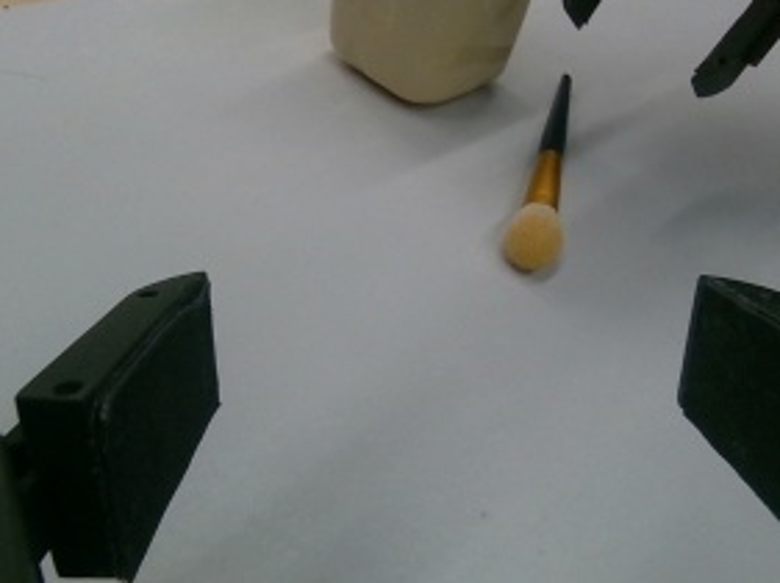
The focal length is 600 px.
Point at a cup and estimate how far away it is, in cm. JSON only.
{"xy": [431, 29], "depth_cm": 28.0}
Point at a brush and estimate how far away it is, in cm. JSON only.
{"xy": [545, 184], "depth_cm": 27.2}
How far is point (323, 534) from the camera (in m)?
0.156
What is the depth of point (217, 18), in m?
0.348
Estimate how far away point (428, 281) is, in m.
0.230
